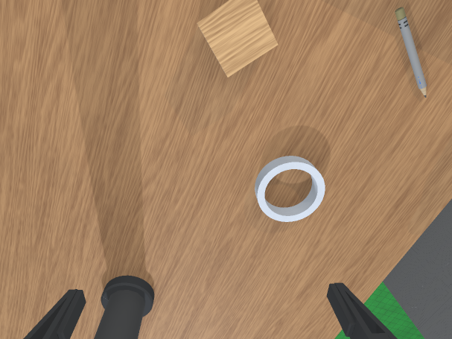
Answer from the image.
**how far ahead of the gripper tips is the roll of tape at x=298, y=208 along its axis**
around 27.8 centimetres

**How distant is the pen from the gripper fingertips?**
around 38.9 centimetres

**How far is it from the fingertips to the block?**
around 25.7 centimetres

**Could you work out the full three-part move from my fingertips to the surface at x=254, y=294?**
right: 8.6 centimetres, down: 32.2 centimetres and forward: 28.7 centimetres

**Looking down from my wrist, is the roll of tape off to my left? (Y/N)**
N

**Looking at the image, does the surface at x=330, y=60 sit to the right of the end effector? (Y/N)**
Y

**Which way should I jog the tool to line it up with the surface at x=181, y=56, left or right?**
left

